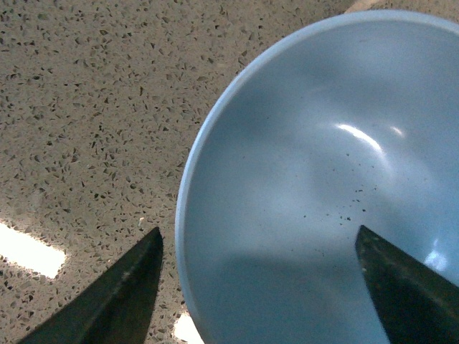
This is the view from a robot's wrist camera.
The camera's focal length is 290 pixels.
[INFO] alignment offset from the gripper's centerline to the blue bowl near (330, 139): 3.9 centimetres right / 1.7 centimetres up
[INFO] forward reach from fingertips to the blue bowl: 4.7 centimetres
